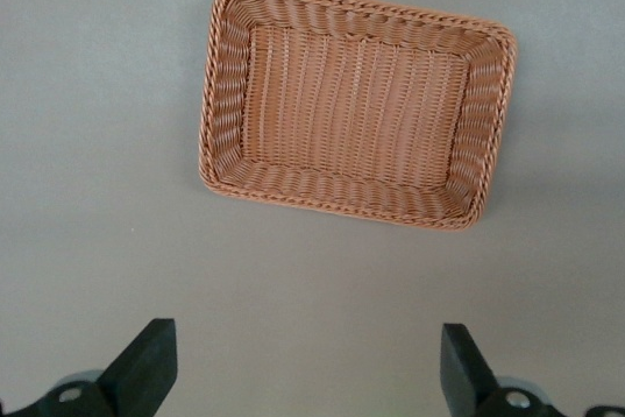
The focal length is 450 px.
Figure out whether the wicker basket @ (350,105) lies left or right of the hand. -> right
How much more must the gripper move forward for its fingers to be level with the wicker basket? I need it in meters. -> 0.423 m
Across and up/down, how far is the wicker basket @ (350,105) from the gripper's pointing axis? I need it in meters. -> right 0.026 m and up 0.117 m
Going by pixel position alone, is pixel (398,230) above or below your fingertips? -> above
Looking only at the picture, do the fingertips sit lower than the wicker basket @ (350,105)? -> yes
